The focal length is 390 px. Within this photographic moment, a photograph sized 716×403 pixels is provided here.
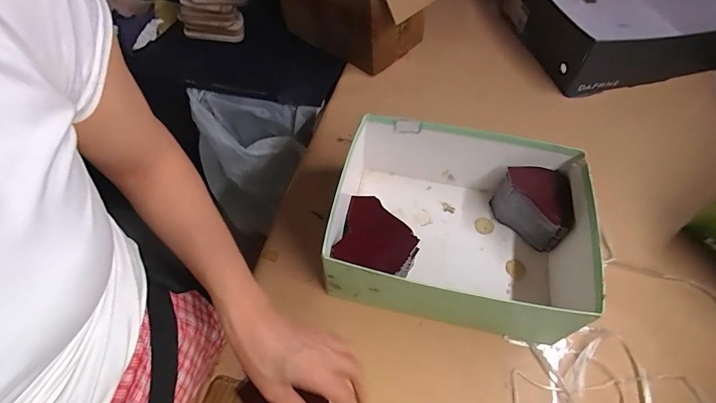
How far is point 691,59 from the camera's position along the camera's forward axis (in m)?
0.702

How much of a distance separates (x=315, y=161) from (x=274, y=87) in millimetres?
329

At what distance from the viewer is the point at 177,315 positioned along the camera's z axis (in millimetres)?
385

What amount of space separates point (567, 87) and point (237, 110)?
63.6 cm

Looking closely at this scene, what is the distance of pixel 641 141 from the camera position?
72.9 centimetres

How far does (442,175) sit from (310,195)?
0.207 metres

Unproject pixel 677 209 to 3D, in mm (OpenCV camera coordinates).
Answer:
(560, 15, 685)

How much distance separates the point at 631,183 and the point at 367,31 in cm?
55.3

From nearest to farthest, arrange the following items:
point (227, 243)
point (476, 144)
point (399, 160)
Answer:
point (227, 243) → point (476, 144) → point (399, 160)

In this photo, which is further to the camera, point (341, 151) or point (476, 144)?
point (341, 151)

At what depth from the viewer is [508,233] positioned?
22.60 inches

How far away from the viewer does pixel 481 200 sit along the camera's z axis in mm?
604

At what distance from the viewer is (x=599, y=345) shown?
481mm

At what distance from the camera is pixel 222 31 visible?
848 mm

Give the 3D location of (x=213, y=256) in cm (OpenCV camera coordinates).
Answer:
(-13.6, 5.2, 36.9)

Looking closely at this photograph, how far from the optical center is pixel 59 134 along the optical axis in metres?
0.216

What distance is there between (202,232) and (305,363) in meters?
0.155

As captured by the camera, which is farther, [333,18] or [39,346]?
[333,18]

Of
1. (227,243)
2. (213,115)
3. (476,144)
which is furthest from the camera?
(213,115)

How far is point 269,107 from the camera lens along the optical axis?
75.9cm

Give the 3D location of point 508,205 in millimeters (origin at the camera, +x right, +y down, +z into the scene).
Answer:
(211, 6, 549)

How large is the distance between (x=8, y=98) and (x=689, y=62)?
3.140 feet

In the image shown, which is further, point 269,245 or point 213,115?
point 213,115
